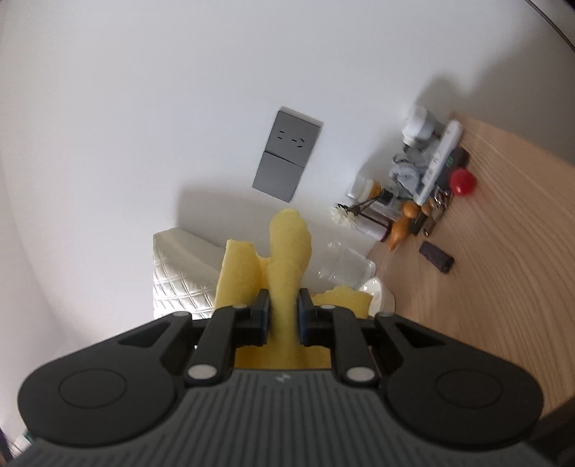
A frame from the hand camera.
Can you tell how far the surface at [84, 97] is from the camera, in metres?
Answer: 0.527 metres
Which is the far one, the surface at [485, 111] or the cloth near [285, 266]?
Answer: the surface at [485, 111]
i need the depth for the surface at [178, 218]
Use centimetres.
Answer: 65.1 centimetres
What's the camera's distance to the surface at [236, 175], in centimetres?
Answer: 54.6 centimetres
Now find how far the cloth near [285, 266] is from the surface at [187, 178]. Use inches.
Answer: 20.5 inches
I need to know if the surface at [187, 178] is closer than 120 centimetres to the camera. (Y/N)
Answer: Y
